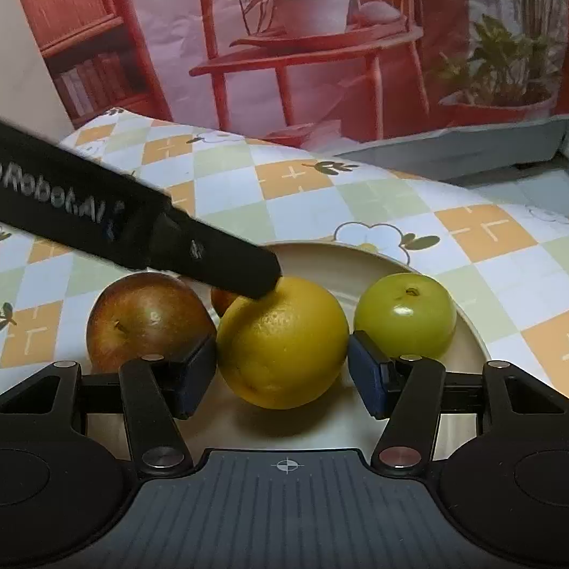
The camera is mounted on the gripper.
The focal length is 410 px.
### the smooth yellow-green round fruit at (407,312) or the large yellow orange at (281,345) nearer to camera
large yellow orange

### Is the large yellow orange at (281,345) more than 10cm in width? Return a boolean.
false

